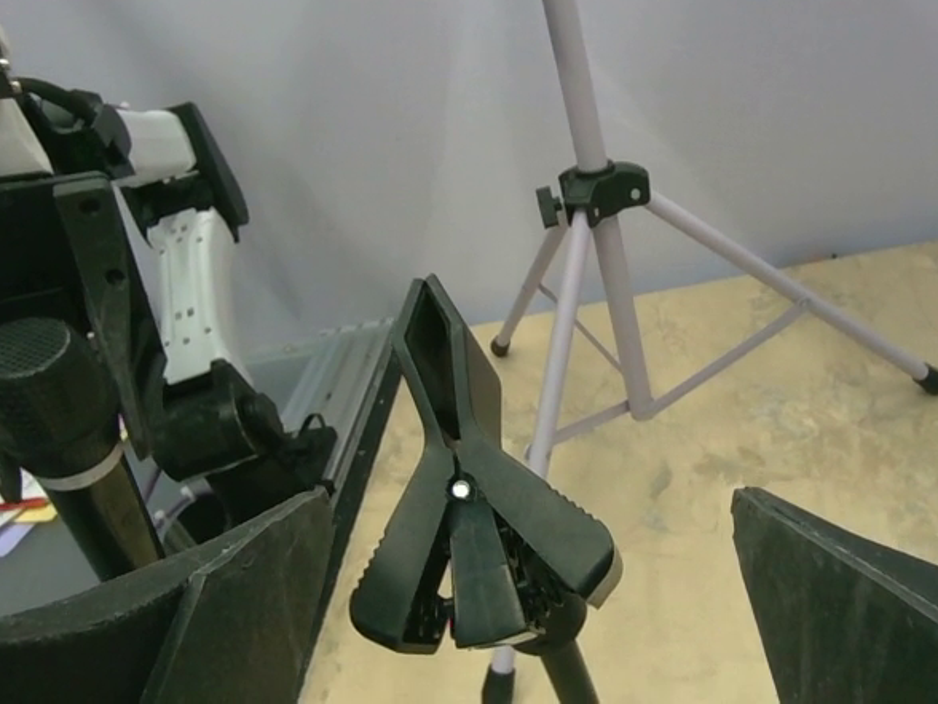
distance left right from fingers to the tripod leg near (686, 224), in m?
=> Right: 0.103 m.
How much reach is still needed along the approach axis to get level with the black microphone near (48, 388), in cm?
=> About 9.6 cm.
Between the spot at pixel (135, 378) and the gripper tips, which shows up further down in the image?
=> The gripper tips.
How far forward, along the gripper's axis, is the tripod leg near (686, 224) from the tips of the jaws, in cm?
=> About 30.5 cm.
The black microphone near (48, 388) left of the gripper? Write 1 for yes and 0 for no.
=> 1
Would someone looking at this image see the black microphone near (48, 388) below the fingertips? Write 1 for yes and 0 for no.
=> 0.
